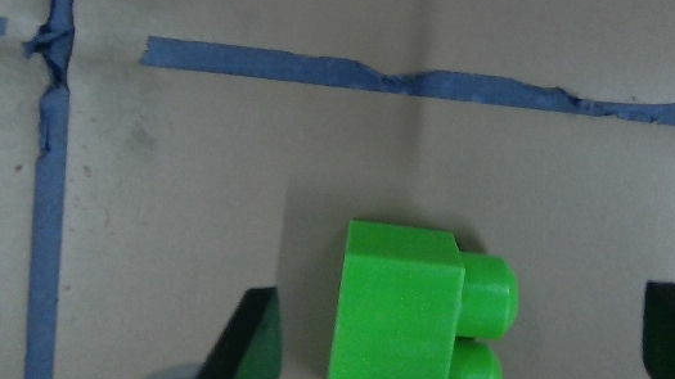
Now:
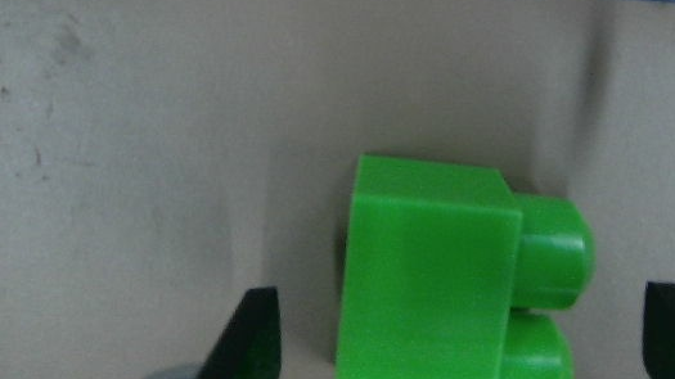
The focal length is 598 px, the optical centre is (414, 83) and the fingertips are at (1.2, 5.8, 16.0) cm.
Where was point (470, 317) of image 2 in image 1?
[426, 343]
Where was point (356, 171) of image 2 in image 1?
[347, 233]
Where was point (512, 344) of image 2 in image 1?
[457, 364]
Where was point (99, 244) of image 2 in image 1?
[149, 284]
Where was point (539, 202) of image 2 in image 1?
[478, 260]
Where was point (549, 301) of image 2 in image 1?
[484, 332]
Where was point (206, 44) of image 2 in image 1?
[239, 137]
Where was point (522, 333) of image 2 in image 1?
[466, 356]
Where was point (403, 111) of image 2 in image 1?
[382, 187]
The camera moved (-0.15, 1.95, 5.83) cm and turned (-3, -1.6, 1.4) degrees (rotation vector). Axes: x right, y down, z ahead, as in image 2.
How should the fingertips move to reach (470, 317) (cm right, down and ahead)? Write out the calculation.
Match in image 1: (426, 343)
Lens distortion: small
Without the rotation = (426, 343) rotated by (3, 1.6, -1.4) degrees = (448, 306)
Shift in x = 448 - 470 = -22 px
Pixels from centre = 448 - 414 = 34 px
Depth = (focal length * move right - pixels from centre * move ahead) / shift = (598 * (-0.15) - 34 * 5.83) / (-22) = (-89.7 - 198.22) / (-22) = -287.92 / (-22) = 13.1 cm
Right of the camera = (x - centre x) * depth / focal length = (470 - 414) * 13.1 / 598 = 1.2 cm
Down from the camera = (y - centre y) * depth / focal length = (317 - 83) * 13.1 / 598 = 5.1 cm
From the fingertips = (right, down, depth) - fingertips = (1.2, 5.1, 13.1) - (1.2, 5.8, 16.0) = (0.0, -0.7, -2.9) cm
Between the fingers? maybe
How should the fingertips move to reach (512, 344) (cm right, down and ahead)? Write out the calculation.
Match in image 1: (457, 364)
Lens distortion: small
Without the rotation = (457, 364) rotated by (3, 1.6, -1.4) degrees = (479, 326)
Shift in x = 479 - 512 = -33 px
Pixels from centre = 479 - 414 = 65 px
Depth = (focal length * move right - pixels from centre * move ahead) / shift = (598 * (-0.15) - 65 * 5.83) / (-33) = (-89.7 - 378.95) / (-33) = -468.65 / (-33) = 14.2 cm
Right of the camera = (x - centre x) * depth / focal length = (512 - 414) * 14.2 / 598 = 2.3 cm
Down from the camera = (y - centre y) * depth / focal length = (344 - 83) * 14.2 / 598 = 6.2 cm
From the fingertips = (right, down, depth) - fingertips = (2.3, 6.2, 14.2) - (1.2, 5.8, 16.0) = (1.1, 0.4, -1.8) cm
Between the fingers? yes
